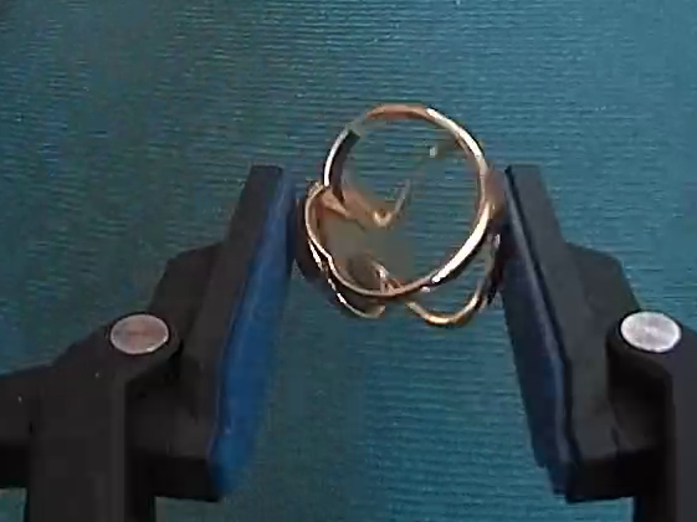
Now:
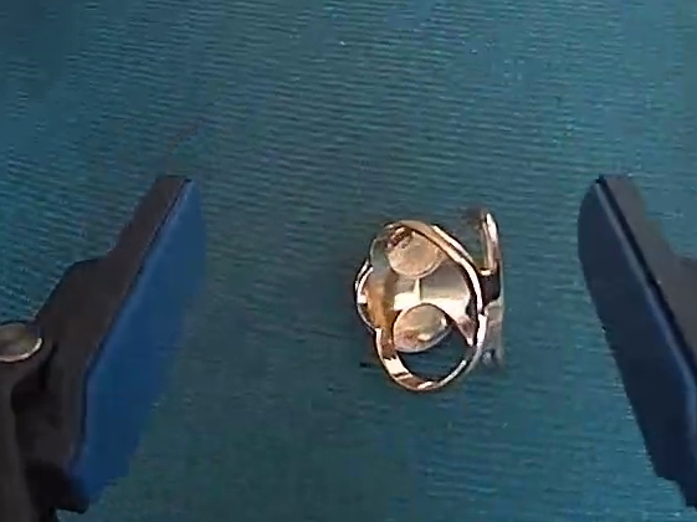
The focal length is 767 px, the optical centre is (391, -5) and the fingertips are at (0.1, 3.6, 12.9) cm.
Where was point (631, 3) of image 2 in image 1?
[613, 101]
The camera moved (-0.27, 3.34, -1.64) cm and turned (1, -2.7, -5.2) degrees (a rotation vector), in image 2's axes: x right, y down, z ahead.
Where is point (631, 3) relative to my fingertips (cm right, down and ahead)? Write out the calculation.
Same point in image 1: (613, 101)
Lens distortion: small
Without the rotation = (613, 101) rotated by (-1, 2.7, 5.2) degrees = (642, 138)
Shift in y = 138 − 3 = 135 px
Pixels from centre = 138 − (-5) = 143 px
Depth = (focal length × move down − pixels from centre × move ahead) / shift = (767 × 3.34 − 143 × (-1.64)) / 135 = (2561.78 − (-234.52)) / 135 = 2796.3 / 135 = 20.7 cm
Right of the camera ≈ 6.7 cm
Down from the camera ≈ 0.2 cm
From the fingertips = (right, down, depth) − fingertips = (6.7, 0.2, 20.7) − (0.1, 3.6, 12.9) = (6.6, -3.4, 7.8) cm
If I closed now, would that point be between the fingertips? no
